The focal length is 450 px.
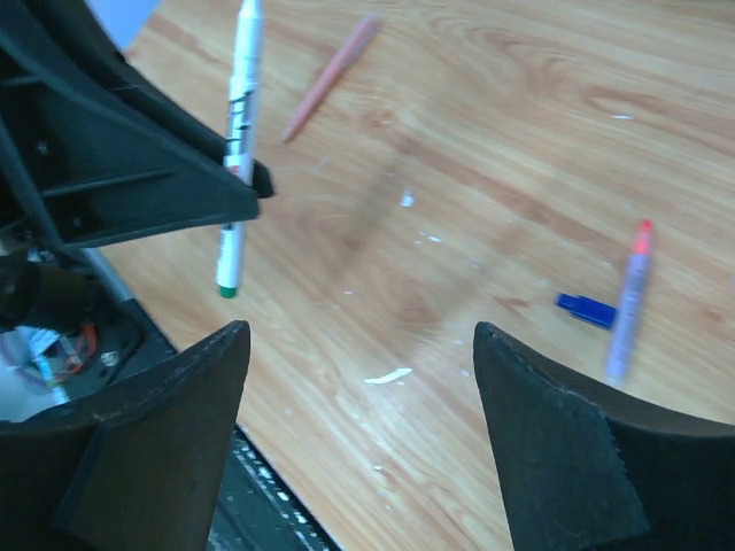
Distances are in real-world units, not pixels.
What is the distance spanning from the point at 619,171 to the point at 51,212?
31.8 cm

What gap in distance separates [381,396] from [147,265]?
0.936 feet

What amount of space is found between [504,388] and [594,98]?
0.282 metres

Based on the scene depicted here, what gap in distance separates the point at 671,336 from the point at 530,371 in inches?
8.38

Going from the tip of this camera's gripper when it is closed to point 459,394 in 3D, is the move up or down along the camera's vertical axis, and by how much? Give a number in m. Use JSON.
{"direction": "down", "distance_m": 0.061}

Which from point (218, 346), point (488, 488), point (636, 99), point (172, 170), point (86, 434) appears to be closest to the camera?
point (86, 434)

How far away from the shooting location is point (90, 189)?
0.174m

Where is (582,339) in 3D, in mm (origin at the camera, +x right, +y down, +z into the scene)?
(136, 41, 276)

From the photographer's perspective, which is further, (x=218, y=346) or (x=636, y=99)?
(x=636, y=99)

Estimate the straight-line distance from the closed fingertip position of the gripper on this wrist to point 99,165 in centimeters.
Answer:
11.5

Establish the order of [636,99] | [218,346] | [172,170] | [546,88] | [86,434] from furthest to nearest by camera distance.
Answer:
[546,88] → [636,99] → [172,170] → [218,346] → [86,434]

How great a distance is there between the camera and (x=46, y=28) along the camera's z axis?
0.531 feet

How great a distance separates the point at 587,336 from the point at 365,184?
0.666 ft

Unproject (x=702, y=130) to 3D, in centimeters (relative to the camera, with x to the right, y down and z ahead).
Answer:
(21.5, -9.1, 28.1)

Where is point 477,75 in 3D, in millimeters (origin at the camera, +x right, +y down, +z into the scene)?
(91, -160, 359)

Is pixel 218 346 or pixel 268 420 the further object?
pixel 268 420

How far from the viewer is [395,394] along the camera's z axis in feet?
1.031

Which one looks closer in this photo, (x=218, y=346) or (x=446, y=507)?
(x=218, y=346)

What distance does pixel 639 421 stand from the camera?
0.071 metres

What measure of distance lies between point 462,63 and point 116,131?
11.56 inches

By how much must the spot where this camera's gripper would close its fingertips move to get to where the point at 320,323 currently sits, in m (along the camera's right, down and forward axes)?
(-0.028, 0.020, 0.205)

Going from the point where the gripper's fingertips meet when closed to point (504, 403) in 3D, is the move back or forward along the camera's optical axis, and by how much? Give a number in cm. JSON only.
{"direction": "back", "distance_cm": 3.3}

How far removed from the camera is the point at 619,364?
10.10 inches

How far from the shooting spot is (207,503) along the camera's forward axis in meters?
0.110

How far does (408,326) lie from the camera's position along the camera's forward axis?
12.78 inches

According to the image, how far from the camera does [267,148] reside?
0.430 metres

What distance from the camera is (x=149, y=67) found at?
0.549 meters
